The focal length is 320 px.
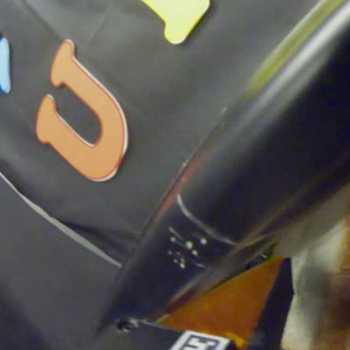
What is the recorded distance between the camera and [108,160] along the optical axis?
0.752 meters

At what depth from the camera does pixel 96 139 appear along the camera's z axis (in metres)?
0.747

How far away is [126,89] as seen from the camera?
2.095ft

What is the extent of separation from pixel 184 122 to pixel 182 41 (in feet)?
0.554

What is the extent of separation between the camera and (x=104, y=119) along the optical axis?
706mm

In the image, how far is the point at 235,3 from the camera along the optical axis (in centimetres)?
44.7

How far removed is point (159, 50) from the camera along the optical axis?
1.844 feet

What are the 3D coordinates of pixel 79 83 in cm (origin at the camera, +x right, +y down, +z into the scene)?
(-25.0, -22.2, 70.9)

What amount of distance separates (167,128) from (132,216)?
308 mm

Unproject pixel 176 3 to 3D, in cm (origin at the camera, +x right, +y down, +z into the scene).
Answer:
(-3.4, -34.1, 50.7)

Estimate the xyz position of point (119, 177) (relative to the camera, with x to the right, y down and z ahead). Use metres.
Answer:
(-0.137, 0.009, 0.760)

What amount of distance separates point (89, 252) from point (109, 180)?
1.014 ft

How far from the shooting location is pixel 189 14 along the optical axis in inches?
19.69

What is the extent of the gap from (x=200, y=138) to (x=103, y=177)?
12.66 inches

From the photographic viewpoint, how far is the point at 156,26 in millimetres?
547

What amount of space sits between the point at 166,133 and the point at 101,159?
0.225 m

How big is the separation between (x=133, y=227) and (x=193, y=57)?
508 mm

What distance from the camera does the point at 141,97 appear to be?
2.050ft
